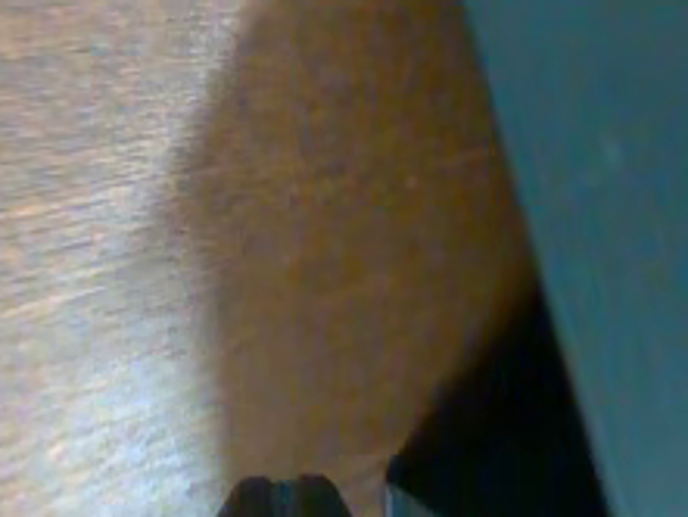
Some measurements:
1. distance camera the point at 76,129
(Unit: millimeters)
About 183mm from the camera.
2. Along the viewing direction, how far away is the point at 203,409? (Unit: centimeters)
That's 21.6cm.
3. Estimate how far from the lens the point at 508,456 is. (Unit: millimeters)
It's about 253mm away.
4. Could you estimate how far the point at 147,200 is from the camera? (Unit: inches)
The camera is 7.7in from the point at 147,200.
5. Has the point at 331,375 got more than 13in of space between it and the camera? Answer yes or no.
No
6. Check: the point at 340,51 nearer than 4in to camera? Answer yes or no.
No
